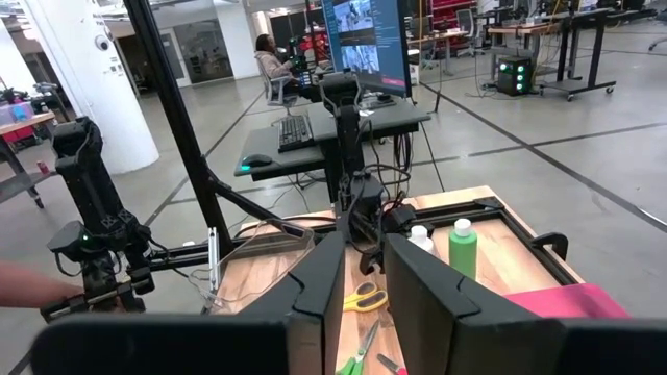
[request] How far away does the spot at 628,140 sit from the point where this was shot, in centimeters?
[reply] It's roughly 328.6 centimeters from the lens.
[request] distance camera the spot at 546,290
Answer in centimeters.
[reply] The spot at 546,290 sits about 57.4 centimeters away.
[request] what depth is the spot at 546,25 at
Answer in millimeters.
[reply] 4668 millimeters or so.
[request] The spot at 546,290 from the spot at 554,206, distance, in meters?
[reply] Best guess: 2.318 meters.
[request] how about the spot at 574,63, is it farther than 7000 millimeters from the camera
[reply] No.
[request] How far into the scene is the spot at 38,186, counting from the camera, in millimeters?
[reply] The camera is 4443 millimeters from the spot at 38,186.
